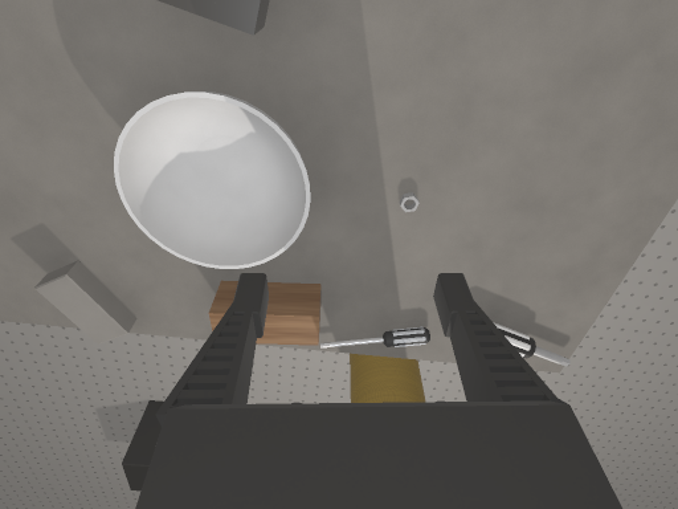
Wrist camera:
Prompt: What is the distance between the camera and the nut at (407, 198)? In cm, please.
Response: 31.2 centimetres or so.

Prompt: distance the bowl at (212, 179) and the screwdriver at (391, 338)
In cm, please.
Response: Close to 21.5 centimetres.

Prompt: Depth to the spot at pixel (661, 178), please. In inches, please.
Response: The depth is 12.1 inches.

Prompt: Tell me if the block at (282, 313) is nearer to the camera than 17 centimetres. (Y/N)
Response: N

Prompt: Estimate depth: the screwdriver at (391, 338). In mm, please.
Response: I'd say 391 millimetres.

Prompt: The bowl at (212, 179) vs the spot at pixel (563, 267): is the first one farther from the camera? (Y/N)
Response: N

